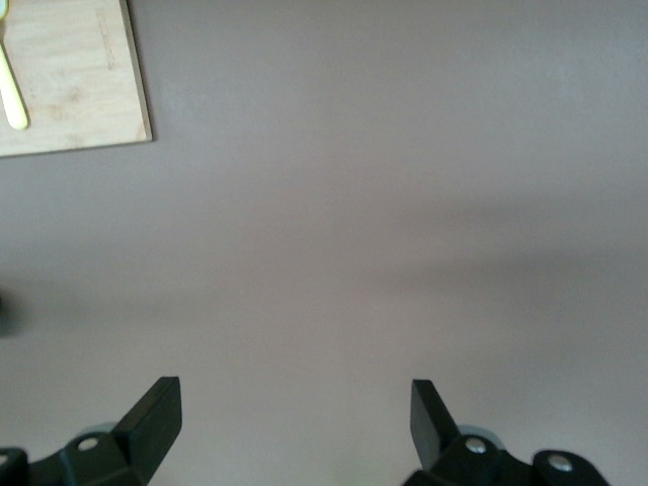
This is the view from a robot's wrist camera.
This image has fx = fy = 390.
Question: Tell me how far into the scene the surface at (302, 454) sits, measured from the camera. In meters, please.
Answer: 0.631 m

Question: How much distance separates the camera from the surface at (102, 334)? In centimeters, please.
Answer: 59.1 cm

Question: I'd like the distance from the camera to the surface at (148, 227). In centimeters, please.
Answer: 54.5 cm

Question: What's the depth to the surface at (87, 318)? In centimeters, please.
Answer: 58.4 cm

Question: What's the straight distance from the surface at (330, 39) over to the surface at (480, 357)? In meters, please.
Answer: 0.483 m

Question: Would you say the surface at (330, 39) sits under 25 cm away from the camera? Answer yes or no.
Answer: no

